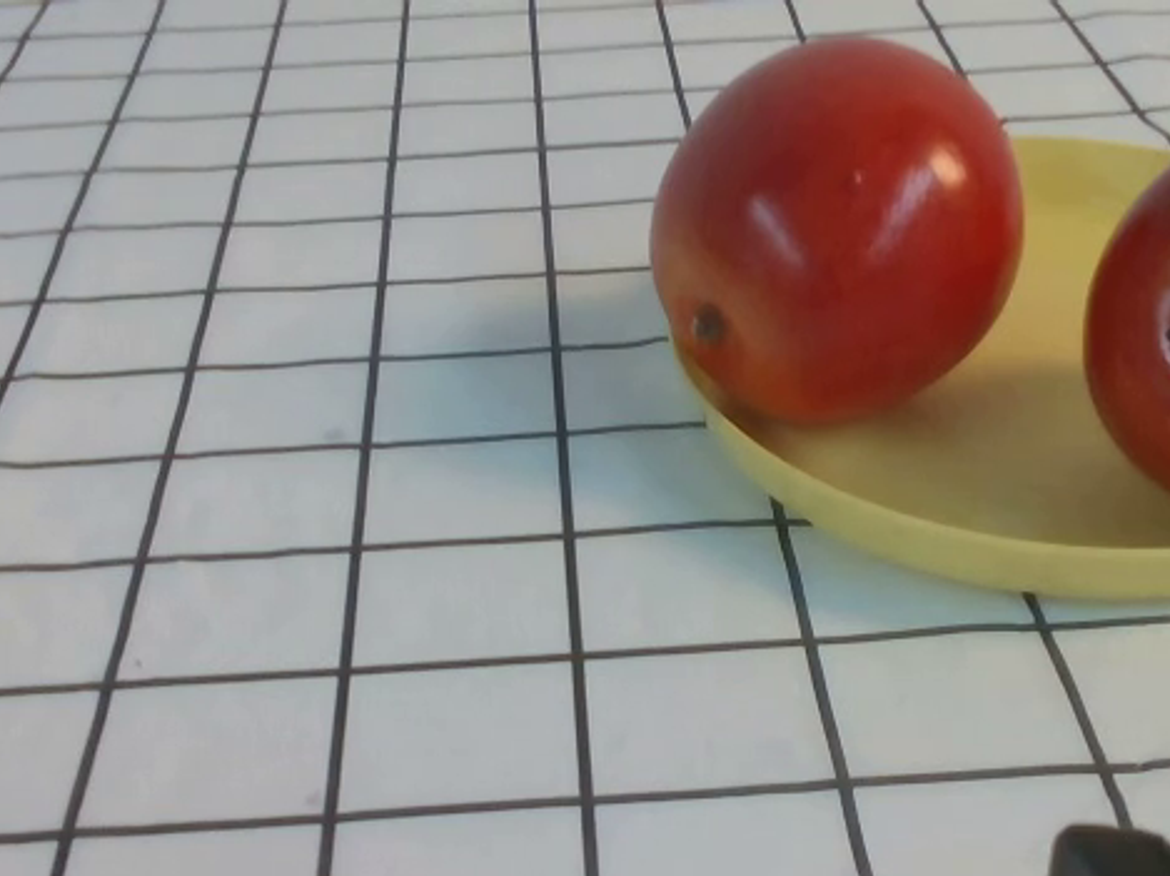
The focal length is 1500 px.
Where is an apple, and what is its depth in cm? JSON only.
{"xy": [834, 230], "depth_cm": 30.9}
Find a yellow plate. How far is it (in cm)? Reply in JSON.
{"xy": [996, 480], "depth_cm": 34.2}
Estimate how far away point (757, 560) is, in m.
0.329
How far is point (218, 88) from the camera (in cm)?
53.4
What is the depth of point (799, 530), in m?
0.337
